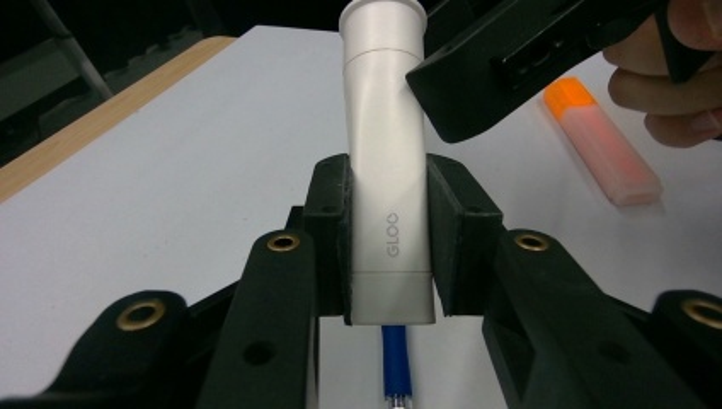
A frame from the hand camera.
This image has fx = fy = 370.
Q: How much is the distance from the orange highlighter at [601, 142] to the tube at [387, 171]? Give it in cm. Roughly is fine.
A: about 20 centimeters
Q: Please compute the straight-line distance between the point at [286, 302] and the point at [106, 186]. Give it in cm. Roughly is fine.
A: about 29 centimeters
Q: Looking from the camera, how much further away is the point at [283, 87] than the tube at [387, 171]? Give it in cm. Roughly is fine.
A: about 26 centimeters
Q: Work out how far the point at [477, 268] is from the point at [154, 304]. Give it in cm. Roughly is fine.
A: about 6 centimeters
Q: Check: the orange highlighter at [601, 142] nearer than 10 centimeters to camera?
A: no
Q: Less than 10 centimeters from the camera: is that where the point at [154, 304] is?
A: yes
